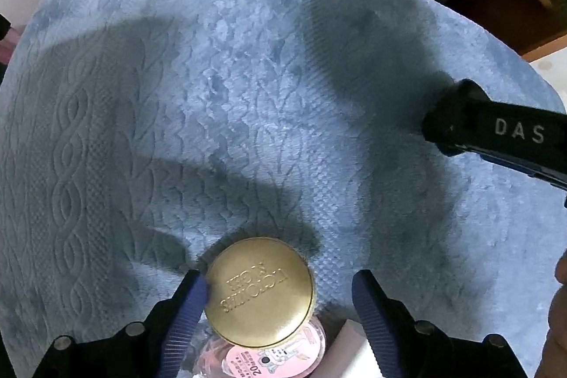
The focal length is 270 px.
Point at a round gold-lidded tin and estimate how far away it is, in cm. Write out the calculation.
Position in the image: (262, 294)
Endpoints: (209, 292), (313, 292)
Size in the image = 313 - 209 = 104 px
Physical size ≈ 4.8 cm
Distance = focal length × physical size / size in the image = 270 × 4.8 / 104 = 12.5 cm
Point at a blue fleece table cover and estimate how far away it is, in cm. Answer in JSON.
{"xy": [187, 102], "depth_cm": 13.1}
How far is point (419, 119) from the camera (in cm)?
15.3
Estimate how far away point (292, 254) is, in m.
0.124
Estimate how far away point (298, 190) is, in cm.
14.0
